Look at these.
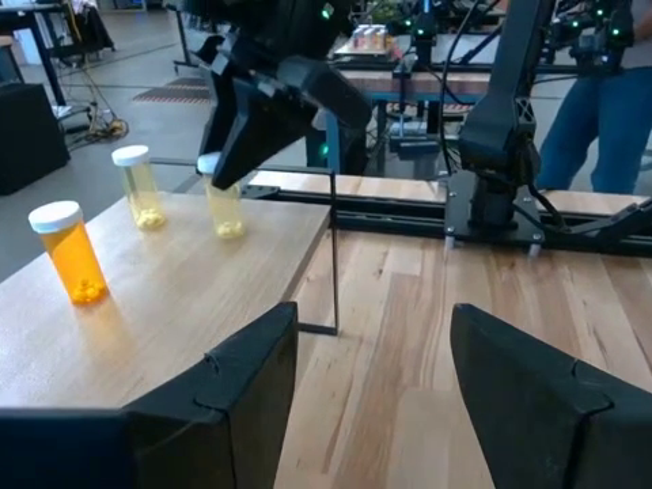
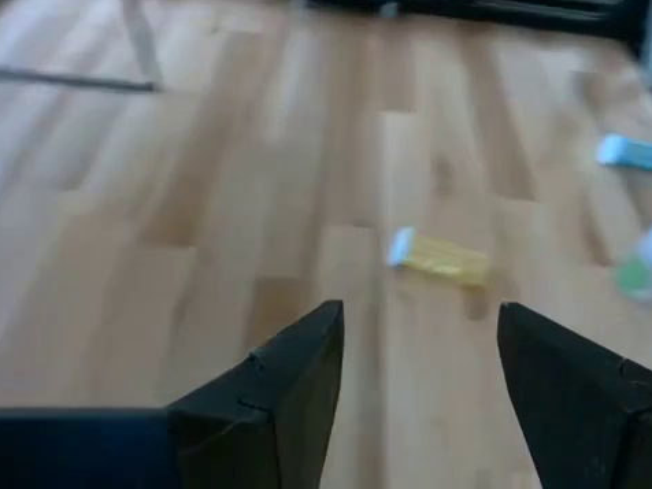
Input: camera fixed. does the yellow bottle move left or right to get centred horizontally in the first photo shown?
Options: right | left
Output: right
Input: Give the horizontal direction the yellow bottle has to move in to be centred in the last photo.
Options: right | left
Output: left
